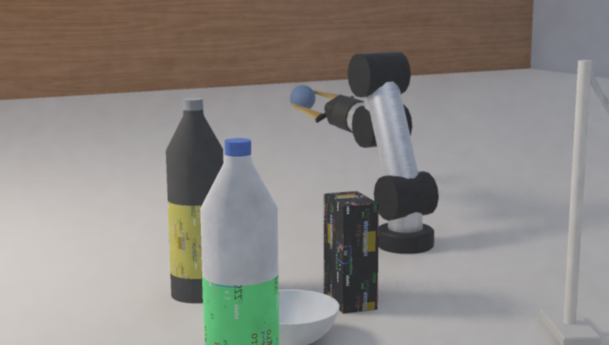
The depth gap between the bottle located at (240, 254) and the farther box located at (351, 250) is 0.33 metres.
Of the ball located at (303, 96) and the spot at (261, 329), the one with the larger depth is the ball located at (303, 96).
From the box located at (351, 250) to the bottle located at (240, 254) it is 0.36 metres.
In this image, the depth of the spot at (72, 83) is roughly 3.93 metres.
Of the spot at (205, 256) and the spot at (417, 187), the more remote from the camera is the spot at (417, 187).
